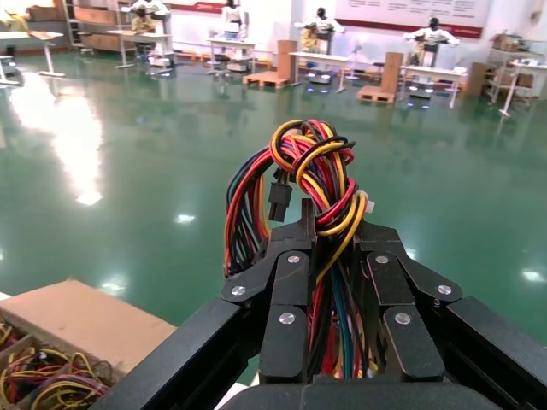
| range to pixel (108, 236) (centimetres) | 231.6 |
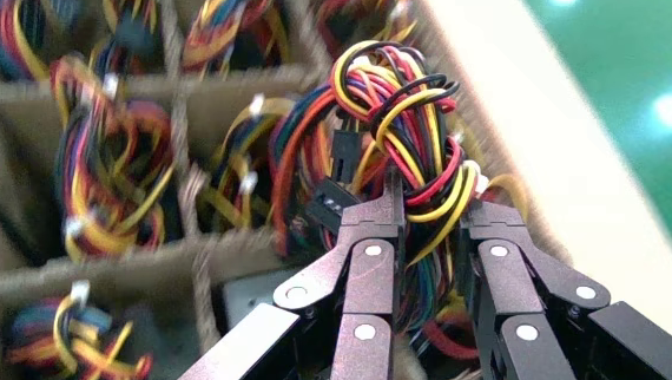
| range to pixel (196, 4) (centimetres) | 32.8 |
